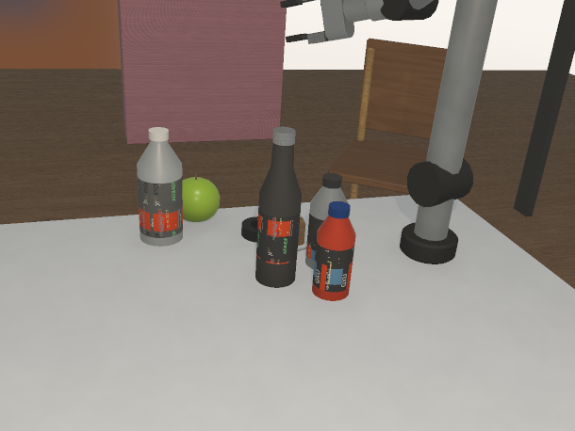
From the lens, the spot at pixel (425, 242) is about 101.0 cm away.
The real-world distance between the spot at pixel (86, 356) and the bottle at (279, 215) is approximately 30.5 cm.
Of the spot at pixel (211, 199) and the spot at pixel (86, 356), the one in front from the camera's view is the spot at pixel (86, 356).
The bottle at (279, 215) lies at roughly 87.4 cm from the camera.
The spot at pixel (426, 48) lies at a distance from the spot at pixel (289, 192) of about 161.0 cm.
In camera coordinates, the spot at pixel (426, 48) has a depth of 228.4 cm.
The estimated depth of the spot at pixel (289, 192) from the camera is 86.7 cm.
In the real scene, the spot at pixel (211, 199) and the spot at pixel (452, 295) are separated by 42.5 cm, point to point.
